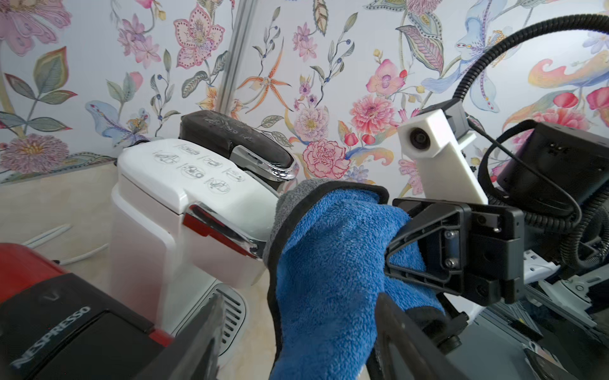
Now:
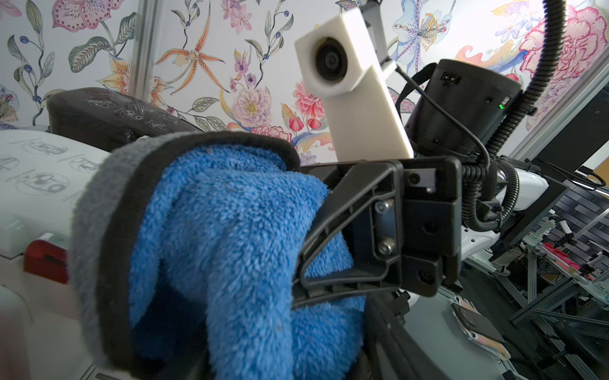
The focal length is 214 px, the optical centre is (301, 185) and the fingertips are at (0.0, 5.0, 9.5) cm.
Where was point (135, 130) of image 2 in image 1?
[233, 140]
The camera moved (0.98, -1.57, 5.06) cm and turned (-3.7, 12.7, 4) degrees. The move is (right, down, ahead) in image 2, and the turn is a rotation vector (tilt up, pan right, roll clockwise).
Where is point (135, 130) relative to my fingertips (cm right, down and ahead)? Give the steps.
Same point in image 1: (233, 140)
Lens distortion: small
Corrected for the turn = (233, 140) rotated by (3.7, -12.7, -4) degrees = (170, 127)
Disparity in x = 170 - 135 = 35 px
Pixels from centre = 170 - 301 = -131 px
Depth = (focal length · move right - pixels from centre · move ahead) / disparity = (214 · 0.98 - (-131) · 5.06) / 35 = (209.72 - (-662.86)) / 35 = 872.58 / 35 = 24.9 cm
Right of the camera ≈ -19.4 cm
Down from the camera ≈ -6.0 cm
From the fingertips = (right, down, depth) - fingertips = (-19.4, -6.0, 24.9) - (0.0, 5.0, 9.5) = (-19.4, -11.0, 15.4) cm
Between the fingers? no
